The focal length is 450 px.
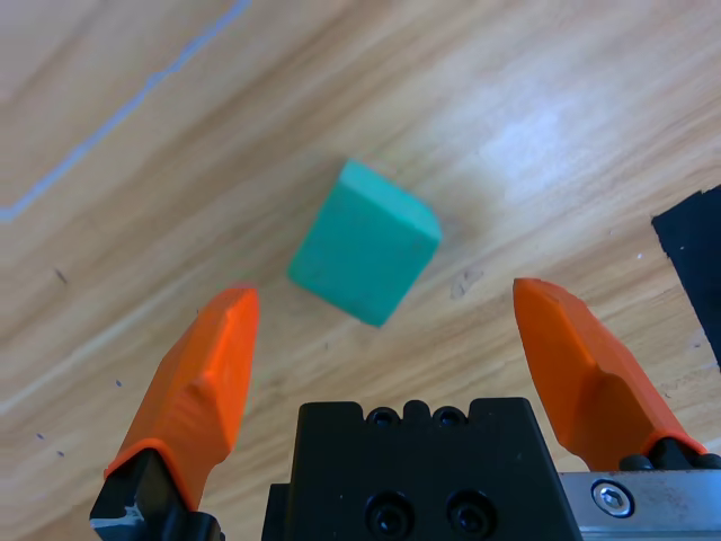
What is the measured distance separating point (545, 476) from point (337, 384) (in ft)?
0.536

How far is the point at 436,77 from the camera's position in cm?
16.1

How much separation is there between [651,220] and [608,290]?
1.31 inches

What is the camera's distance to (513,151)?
17.0 cm

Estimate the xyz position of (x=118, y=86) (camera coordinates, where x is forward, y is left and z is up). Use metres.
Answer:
(0.170, 0.093, 0.073)

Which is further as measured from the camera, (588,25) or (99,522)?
(588,25)

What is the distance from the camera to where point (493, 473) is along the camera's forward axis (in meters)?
0.066

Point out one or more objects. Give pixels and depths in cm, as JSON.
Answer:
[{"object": "green cube", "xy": [365, 242], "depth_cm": 14.7}, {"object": "black tape", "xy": [692, 258], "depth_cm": 18.3}]

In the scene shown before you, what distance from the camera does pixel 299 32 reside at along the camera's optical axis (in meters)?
0.158

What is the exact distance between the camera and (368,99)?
166mm

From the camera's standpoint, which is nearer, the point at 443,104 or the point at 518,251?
the point at 443,104

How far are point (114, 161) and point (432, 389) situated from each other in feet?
0.578

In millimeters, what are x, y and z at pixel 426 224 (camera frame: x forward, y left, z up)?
(151, -23, 17)

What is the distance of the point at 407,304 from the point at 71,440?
0.209 m

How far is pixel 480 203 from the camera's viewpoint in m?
0.180

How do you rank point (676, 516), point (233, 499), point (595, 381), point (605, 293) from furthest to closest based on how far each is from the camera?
1. point (233, 499)
2. point (605, 293)
3. point (595, 381)
4. point (676, 516)

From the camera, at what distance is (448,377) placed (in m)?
0.216

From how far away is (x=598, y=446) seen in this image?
0.097 meters
